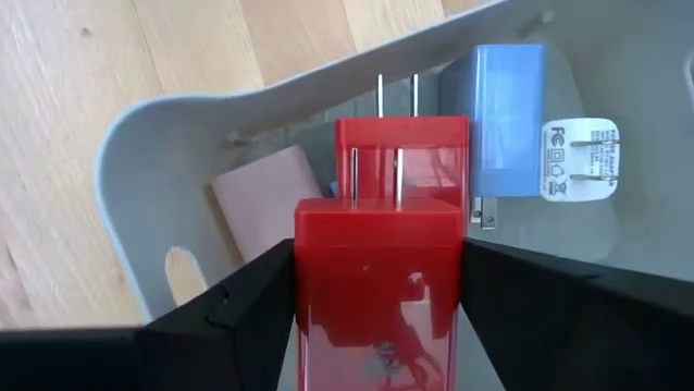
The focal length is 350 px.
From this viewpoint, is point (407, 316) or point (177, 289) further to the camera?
point (177, 289)

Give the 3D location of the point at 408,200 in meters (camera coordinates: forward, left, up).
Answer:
(0.107, -0.018, -0.002)

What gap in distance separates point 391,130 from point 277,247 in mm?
50

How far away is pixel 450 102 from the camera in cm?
15.4

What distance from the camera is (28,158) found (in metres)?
0.166

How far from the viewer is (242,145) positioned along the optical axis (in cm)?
17.0

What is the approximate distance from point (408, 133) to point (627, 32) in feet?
0.491

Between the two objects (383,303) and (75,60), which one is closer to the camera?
(383,303)

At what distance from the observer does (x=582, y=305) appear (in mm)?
57

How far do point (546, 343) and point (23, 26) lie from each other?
0.233 metres

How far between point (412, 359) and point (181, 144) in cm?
13.6

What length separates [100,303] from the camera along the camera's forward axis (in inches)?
6.83

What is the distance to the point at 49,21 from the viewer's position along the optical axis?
161mm

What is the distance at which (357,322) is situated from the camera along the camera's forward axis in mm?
94

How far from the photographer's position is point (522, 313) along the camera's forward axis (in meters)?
0.071

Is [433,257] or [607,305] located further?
[433,257]

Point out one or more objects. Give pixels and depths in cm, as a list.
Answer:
- red plug block [381, 277]: 9.2 cm
- tan block [264, 196]: 15.3 cm
- white plug [582, 163]: 12.8 cm
- blue block [510, 100]: 12.7 cm

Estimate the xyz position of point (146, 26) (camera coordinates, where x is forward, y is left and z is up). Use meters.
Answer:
(0.163, 0.094, 0.079)
